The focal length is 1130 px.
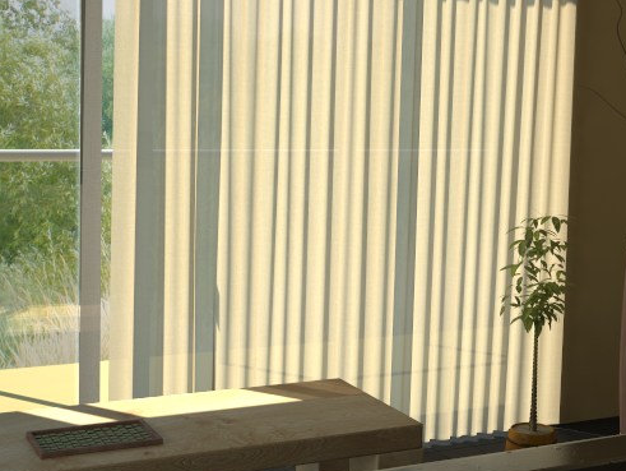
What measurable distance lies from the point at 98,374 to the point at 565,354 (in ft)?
5.87

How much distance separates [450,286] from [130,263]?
1.18m

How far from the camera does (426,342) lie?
160 inches

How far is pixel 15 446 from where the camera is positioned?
9.18 ft

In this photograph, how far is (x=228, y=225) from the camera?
12.1ft

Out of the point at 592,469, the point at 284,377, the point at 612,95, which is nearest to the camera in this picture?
the point at 592,469

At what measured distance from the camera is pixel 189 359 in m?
3.69

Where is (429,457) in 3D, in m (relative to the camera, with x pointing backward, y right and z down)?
(-3.99, 0.41, 0.78)

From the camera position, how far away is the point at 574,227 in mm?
4325

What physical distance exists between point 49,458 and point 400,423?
0.91 m

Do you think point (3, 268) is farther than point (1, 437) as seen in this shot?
Yes

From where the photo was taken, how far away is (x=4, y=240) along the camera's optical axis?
3.61 metres

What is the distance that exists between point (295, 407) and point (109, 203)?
3.44 ft

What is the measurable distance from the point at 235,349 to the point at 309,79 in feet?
3.02

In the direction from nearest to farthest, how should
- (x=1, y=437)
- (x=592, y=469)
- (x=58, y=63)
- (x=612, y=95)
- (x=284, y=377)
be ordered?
(x=592, y=469), (x=1, y=437), (x=58, y=63), (x=284, y=377), (x=612, y=95)

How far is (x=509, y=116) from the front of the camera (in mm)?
4079

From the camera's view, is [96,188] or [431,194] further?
[431,194]

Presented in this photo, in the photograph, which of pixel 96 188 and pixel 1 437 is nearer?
pixel 1 437

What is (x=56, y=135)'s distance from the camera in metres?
3.64

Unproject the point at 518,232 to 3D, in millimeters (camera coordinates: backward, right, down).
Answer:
(-4158, 760, -9)

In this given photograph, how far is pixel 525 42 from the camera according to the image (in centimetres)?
407

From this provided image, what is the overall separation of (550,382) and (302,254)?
117 cm

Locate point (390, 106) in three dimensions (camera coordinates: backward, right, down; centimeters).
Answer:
(-389, 27, -45)
